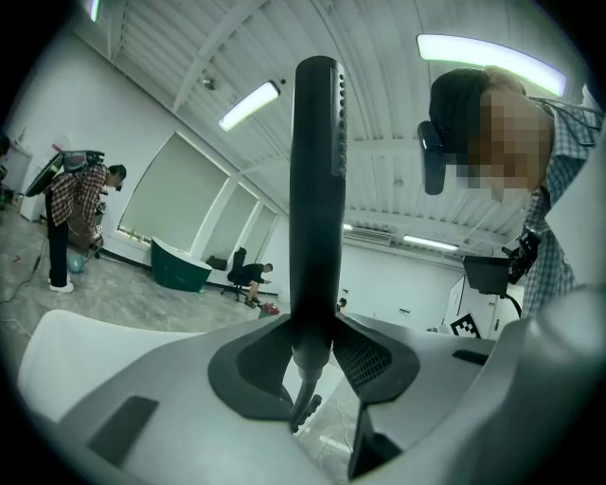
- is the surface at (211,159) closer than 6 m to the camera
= Yes
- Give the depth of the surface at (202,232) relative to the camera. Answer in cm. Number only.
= 276.1
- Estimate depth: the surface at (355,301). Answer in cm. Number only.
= 385.5
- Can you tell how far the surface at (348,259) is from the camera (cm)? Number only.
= 436.6
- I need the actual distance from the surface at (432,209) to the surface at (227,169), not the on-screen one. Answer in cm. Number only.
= 435.2
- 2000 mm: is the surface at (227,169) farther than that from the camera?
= Yes
